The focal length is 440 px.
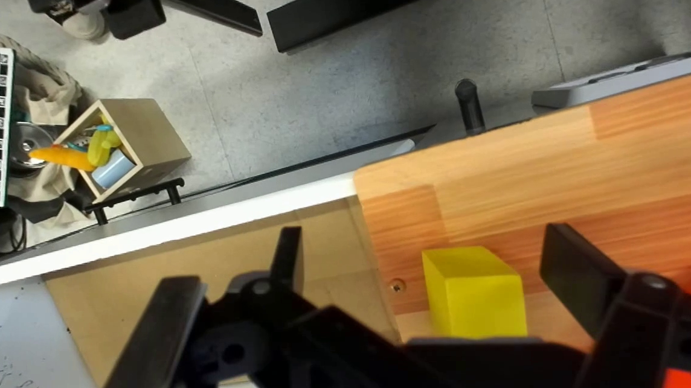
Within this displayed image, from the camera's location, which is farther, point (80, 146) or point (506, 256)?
point (80, 146)

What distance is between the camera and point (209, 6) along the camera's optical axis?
24.3 centimetres

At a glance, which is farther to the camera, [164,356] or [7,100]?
[7,100]

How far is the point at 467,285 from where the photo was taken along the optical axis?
0.171m

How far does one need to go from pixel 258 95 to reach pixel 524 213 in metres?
0.732

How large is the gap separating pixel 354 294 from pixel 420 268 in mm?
129

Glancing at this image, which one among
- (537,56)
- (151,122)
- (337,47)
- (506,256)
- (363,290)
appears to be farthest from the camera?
(151,122)

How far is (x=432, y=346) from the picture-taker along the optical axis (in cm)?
9.5

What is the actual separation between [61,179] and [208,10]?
2.915ft

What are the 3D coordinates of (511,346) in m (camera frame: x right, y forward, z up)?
(0.036, 0.096, -0.033)

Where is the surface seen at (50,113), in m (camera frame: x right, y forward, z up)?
(-0.572, 0.863, 0.157)

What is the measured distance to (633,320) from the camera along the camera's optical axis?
94 millimetres

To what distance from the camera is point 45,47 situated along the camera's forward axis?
37.96 inches

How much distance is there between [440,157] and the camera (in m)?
0.203

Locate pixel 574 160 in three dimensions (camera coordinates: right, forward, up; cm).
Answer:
(9.7, 18.8, 1.4)

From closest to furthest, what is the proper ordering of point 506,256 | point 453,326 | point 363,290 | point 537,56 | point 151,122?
point 453,326
point 506,256
point 363,290
point 537,56
point 151,122

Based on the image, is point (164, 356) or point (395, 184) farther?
point (395, 184)

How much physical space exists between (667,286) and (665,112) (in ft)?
0.311

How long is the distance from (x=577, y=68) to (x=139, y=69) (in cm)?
81.9

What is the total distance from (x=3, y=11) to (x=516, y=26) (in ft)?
3.486

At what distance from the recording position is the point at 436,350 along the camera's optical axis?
0.303 feet

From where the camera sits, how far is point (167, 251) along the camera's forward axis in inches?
14.64

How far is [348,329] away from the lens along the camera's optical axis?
0.091 meters
